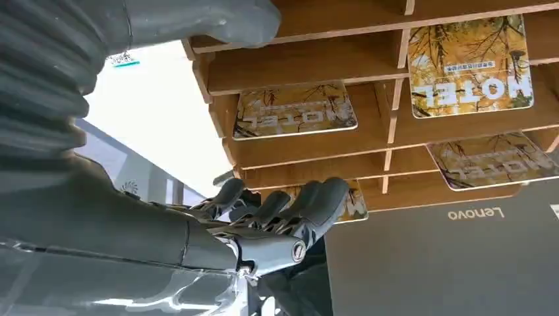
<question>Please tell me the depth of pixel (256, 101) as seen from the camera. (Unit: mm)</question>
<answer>About 145 mm.</answer>
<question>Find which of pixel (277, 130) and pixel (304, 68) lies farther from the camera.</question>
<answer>Pixel (304, 68).</answer>
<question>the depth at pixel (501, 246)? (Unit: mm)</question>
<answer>About 312 mm.</answer>
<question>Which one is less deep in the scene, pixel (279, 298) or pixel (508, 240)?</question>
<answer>Pixel (508, 240).</answer>
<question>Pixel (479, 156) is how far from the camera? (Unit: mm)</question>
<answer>About 164 mm.</answer>
